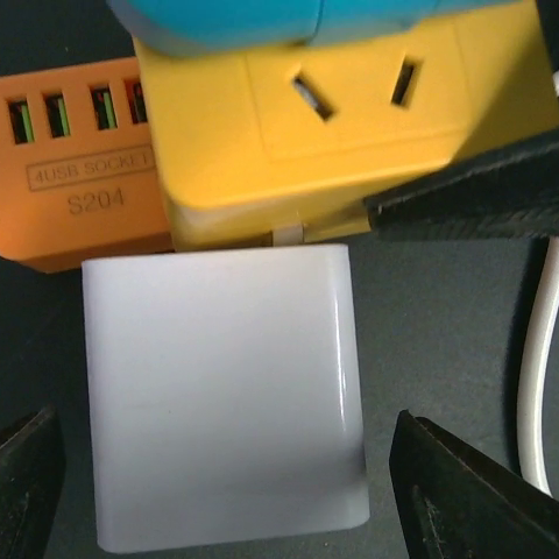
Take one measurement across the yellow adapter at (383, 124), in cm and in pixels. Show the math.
Real size ≈ 6.0 cm
Edge pixels: (155, 148), (558, 106)
Size in the image = √((558 − 155)² + (148 − 106)²) = 405 px
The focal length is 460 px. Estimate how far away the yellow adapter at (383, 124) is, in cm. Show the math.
Distance = focal length × real size / size in the image = 460 × 6.0 / 405 = 6.8 cm
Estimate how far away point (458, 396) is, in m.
0.153
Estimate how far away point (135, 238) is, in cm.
10.7
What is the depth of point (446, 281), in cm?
15.6
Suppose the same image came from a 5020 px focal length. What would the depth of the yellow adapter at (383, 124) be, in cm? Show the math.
Distance = focal length × real size / size in the image = 5020 × 6.0 / 405 = 74.4 cm
